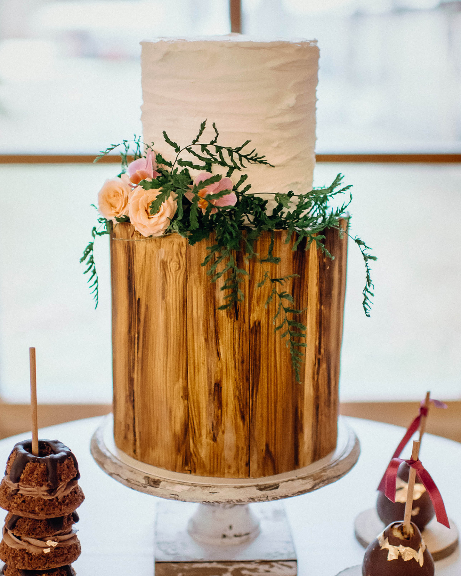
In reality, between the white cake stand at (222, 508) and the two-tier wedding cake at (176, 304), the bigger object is the two-tier wedding cake.
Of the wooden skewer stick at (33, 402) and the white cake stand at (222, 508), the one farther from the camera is the white cake stand.
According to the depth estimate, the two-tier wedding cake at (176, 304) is 80 cm from the camera.
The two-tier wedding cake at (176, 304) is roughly 20 cm across.
